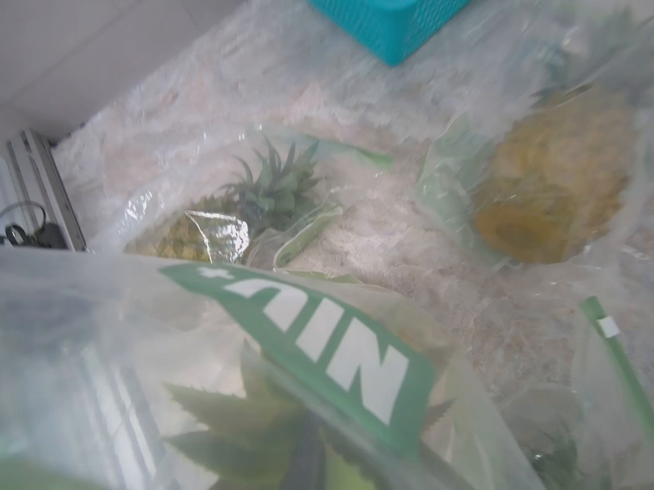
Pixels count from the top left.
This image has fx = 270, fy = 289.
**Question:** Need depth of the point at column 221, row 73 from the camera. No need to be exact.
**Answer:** About 48 cm.

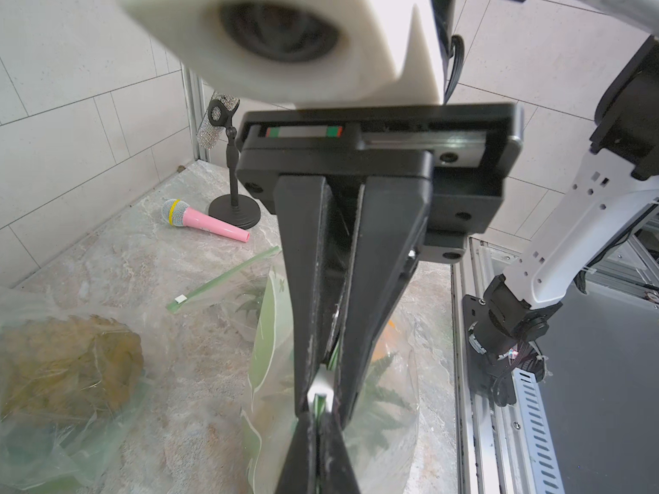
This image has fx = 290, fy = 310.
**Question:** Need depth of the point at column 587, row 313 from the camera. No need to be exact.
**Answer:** About 63 cm.

